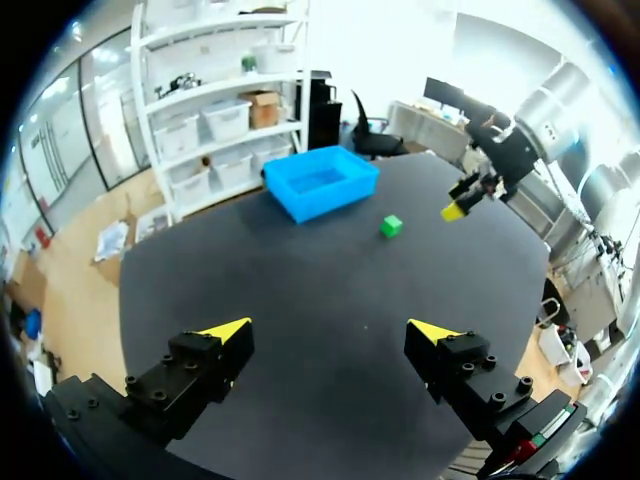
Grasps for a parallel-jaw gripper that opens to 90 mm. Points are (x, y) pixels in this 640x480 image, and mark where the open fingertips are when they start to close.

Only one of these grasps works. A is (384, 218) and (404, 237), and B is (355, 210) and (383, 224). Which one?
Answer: A

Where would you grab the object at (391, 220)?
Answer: [[374, 223], [403, 237]]

